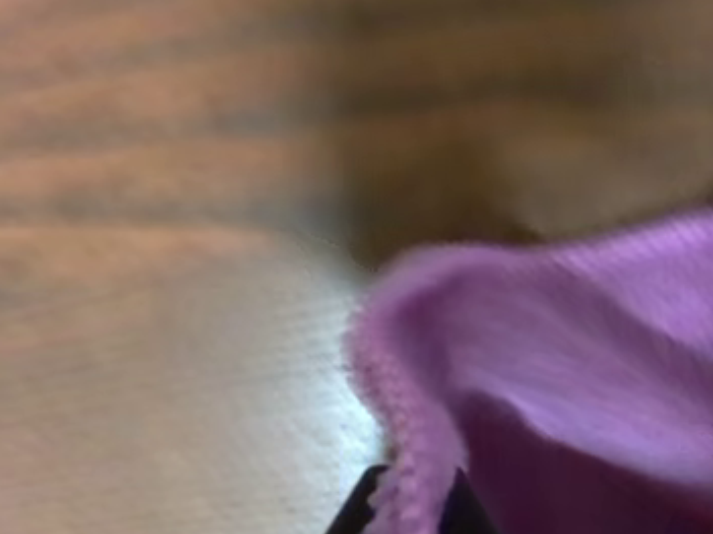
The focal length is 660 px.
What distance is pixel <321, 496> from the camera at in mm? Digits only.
147
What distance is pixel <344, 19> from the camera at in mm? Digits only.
120
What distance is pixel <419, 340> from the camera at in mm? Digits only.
125
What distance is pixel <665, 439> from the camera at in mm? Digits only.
121
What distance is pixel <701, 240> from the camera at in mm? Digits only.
110
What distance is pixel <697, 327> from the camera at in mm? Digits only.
114
